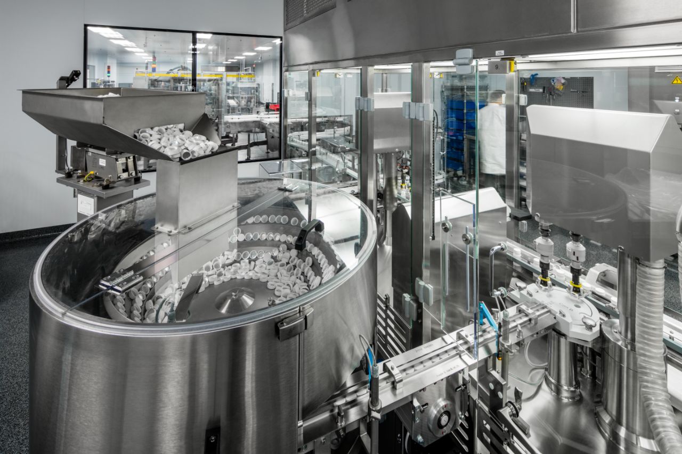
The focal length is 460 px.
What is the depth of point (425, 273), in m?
1.772
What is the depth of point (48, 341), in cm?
101.9
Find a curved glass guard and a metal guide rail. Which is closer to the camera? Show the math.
Curved glass guard: at (208, 255), depth ≈ 143.1 cm
Metal guide rail: at (421, 369), depth ≈ 127.4 cm
Compare the depths: 127.4 < 143.1
Closer: metal guide rail
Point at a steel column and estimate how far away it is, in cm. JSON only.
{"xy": [422, 194], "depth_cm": 173.8}
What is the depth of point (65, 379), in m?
0.997
